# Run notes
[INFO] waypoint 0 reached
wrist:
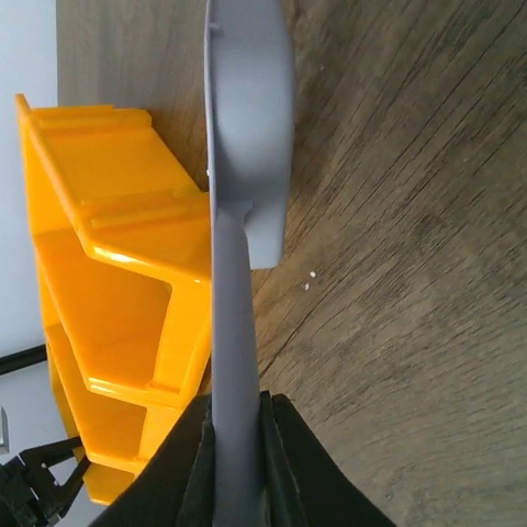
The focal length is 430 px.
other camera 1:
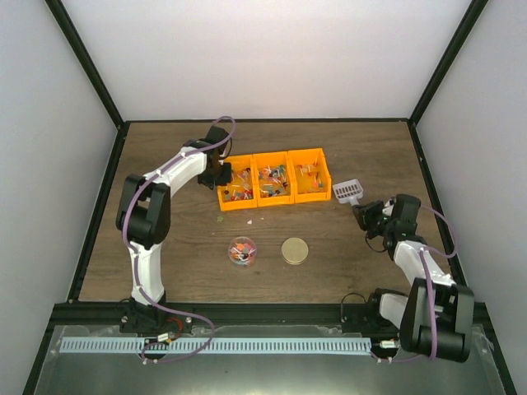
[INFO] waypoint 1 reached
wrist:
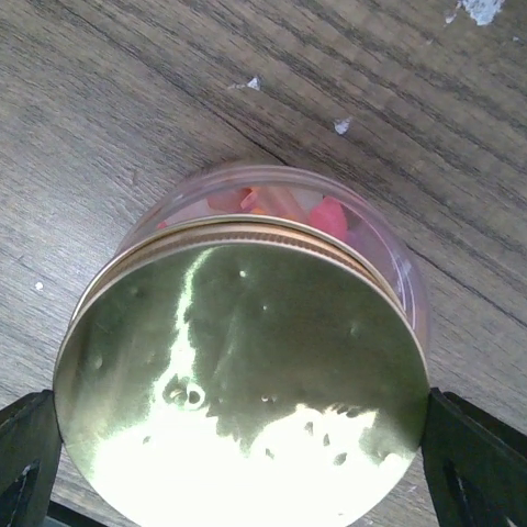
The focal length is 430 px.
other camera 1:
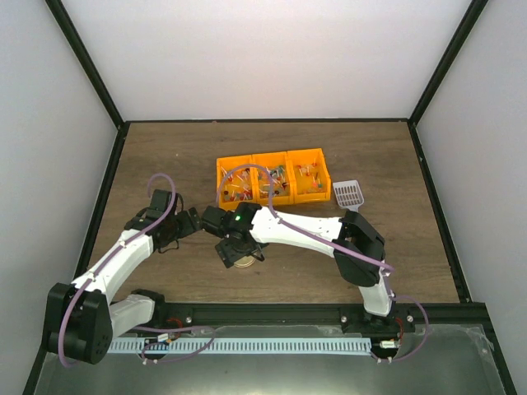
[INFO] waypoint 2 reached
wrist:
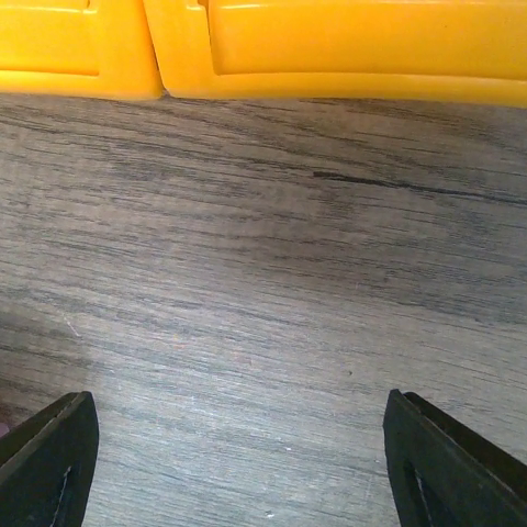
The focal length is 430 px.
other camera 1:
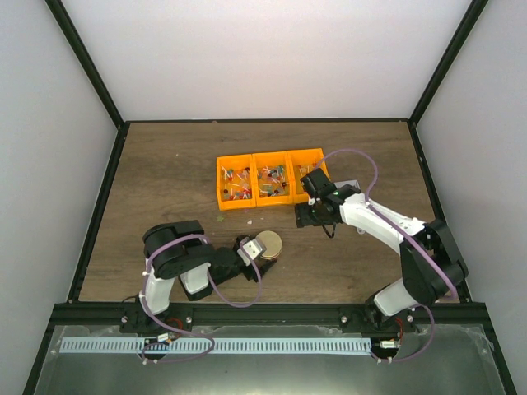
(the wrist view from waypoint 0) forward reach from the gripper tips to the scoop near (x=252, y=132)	1.9 inches.
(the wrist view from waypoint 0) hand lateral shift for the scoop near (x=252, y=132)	Right 0.1 inches.
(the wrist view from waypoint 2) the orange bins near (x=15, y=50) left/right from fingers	Left 2.5 inches.
